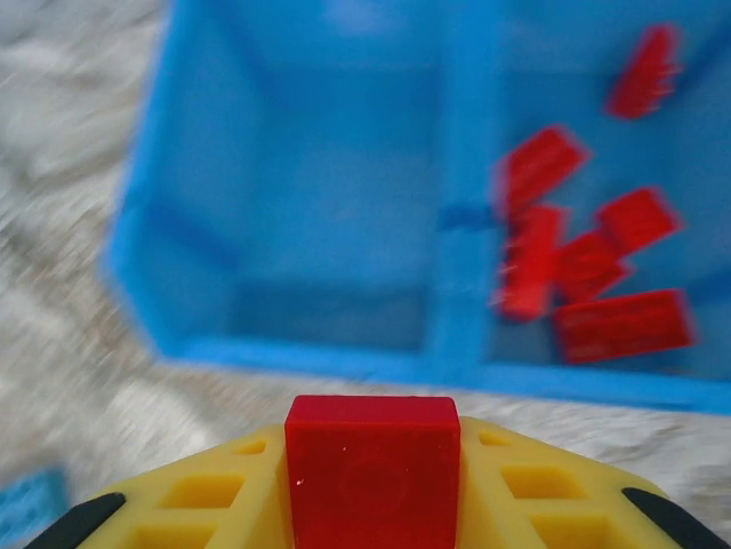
- farther object (the point at 500,451 | the point at 62,440): The point at 62,440.
- the point at 30,301 depth value: 12.2 inches.
- measured depth of the point at 627,450: 9.8 inches.
